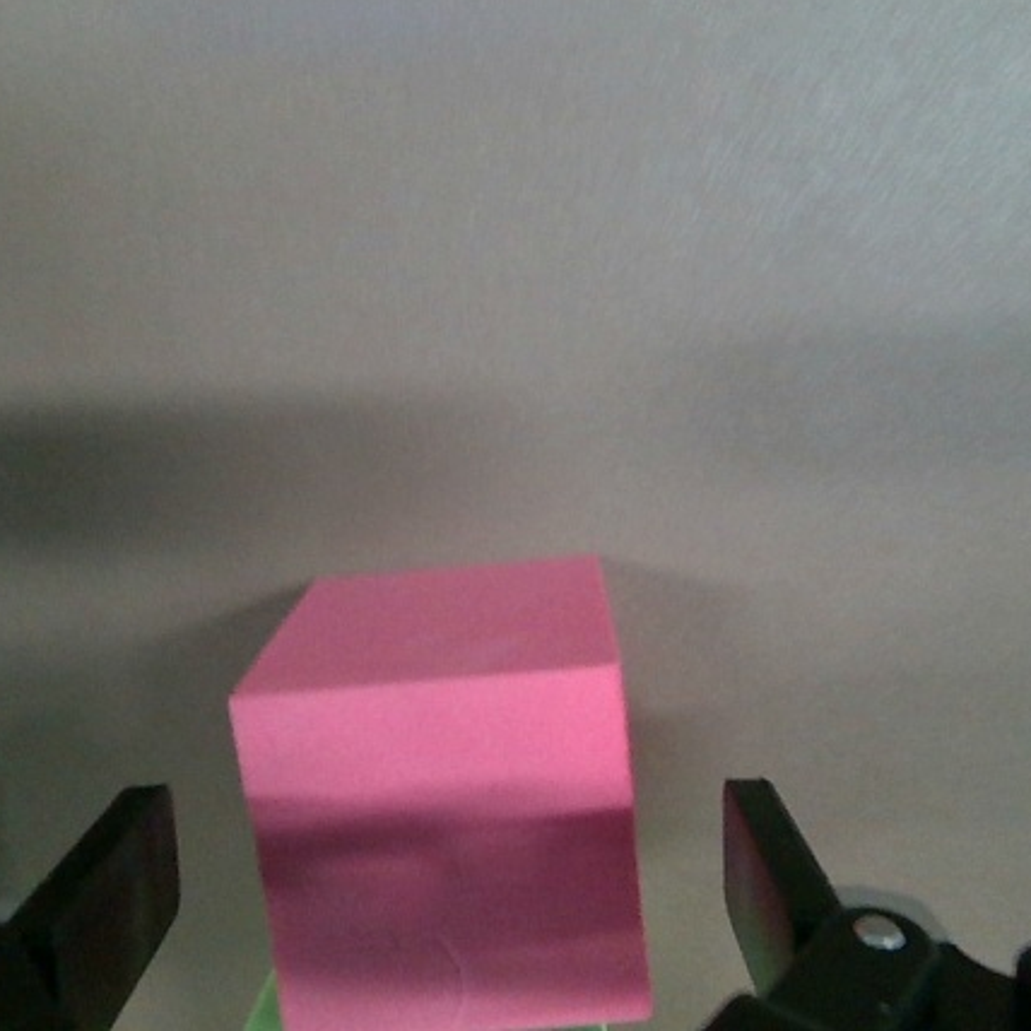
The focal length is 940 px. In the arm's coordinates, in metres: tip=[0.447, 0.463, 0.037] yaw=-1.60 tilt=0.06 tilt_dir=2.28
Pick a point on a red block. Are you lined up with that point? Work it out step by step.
Red block: pixel (439, 803)
Going straight down, the gripper lands at: (452, 796)
Gap right in the picture ≈ 0.002 m
Gap up in the picture ≈ 0.013 m
Picture right, in the arm's axes = (cos(yaw), sin(yaw)) = (cos(-1.60), sin(-1.60)) = (-0.029, -1.000)
Picture up, in the arm's axes = (-sin(yaw), cos(yaw)) = (1.000, -0.029)
Move = gap right × picture right + gap up × picture up = 0.002 × (-0.029, -1.000) + 0.013 × (1.000, -0.029) = (0.013, -0.002) m
Target = tip + move = (0.447, 0.463) + (0.013, -0.002) = (0.460, 0.461) m
Distance to move = √(0.013² + (-0.002)²) = 0.013 m
Lined up (within 0.02 m)? 0.013 < 0.02, so yes
